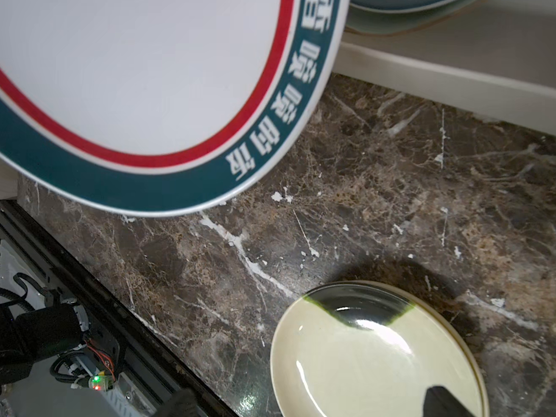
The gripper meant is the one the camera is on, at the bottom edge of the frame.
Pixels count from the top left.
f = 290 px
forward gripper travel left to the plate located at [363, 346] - 0.101 meters
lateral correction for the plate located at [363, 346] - right
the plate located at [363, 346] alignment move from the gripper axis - right 0.043 meters, down 0.081 meters
